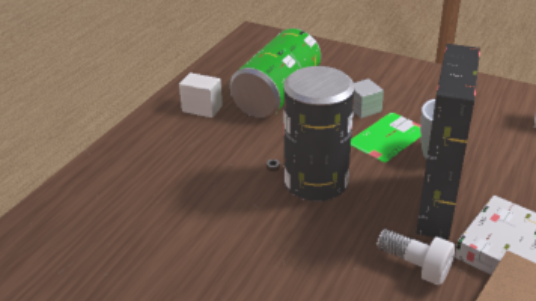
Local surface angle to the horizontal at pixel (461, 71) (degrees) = 0
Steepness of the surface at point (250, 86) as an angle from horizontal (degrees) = 90
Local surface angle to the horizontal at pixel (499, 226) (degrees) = 0
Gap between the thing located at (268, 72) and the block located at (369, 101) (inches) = 2.1
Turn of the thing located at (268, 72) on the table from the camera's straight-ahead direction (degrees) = 29
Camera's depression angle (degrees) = 36
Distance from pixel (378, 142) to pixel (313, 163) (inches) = 5.5
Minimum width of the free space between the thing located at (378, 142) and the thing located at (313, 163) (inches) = 1.7
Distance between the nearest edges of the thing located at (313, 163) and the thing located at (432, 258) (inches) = 3.1
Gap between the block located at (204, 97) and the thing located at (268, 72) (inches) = 0.6
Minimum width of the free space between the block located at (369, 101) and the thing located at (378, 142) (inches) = 0.4
